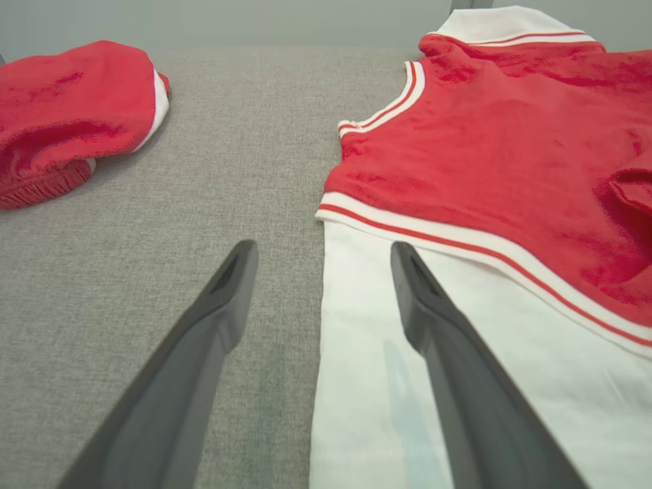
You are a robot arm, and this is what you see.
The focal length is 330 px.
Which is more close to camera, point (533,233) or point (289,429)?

That would be point (289,429).

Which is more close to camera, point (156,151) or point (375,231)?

That would be point (375,231).

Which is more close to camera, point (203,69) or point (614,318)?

That would be point (614,318).

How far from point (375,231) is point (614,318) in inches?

Approximately 4.2 in.

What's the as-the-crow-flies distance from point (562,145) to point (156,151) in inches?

9.9 in

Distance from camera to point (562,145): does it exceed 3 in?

Yes.

